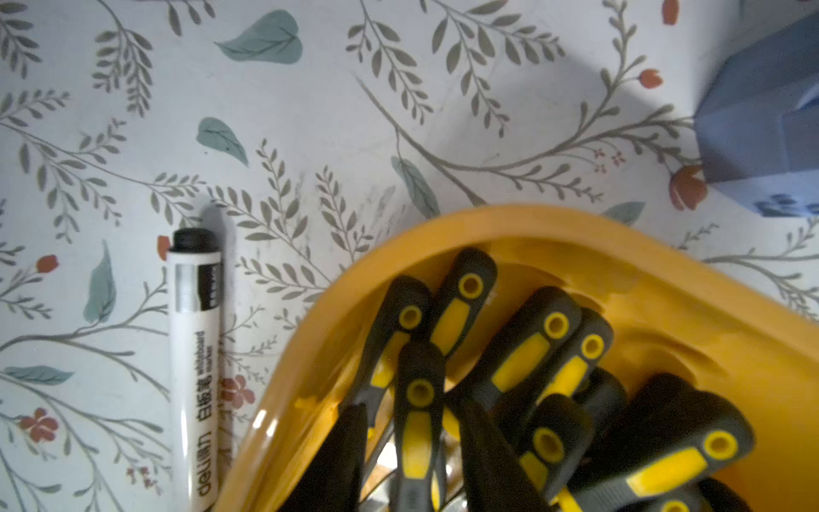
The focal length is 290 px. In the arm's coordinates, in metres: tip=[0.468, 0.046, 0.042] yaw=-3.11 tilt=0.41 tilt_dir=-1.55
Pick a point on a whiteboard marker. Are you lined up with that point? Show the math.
Whiteboard marker: pixel (195, 354)
Where the gripper would land: (409, 418)
Gap right in the image ≈ -0.081 m
Gap up in the image ≈ 0.016 m
Image right, in the arm's axes = (cos(yaw), sin(yaw)) = (cos(-3.11), sin(-3.11)) = (-1.000, -0.032)
Image up, in the arm's axes = (-sin(yaw), cos(yaw)) = (0.032, -1.000)
Move = gap right × image right + gap up × image up = -0.081 × (-1.000, -0.032) + 0.016 × (0.032, -1.000) = (0.082, -0.013) m
Goal = tip + move = (0.468, 0.046) + (0.082, -0.013) = (0.550, 0.033) m
Distance to move = √(0.082² + (-0.013)²) = 0.083 m
Lined up (within 0.02 m)? 0.083 ≥ 0.02, so no
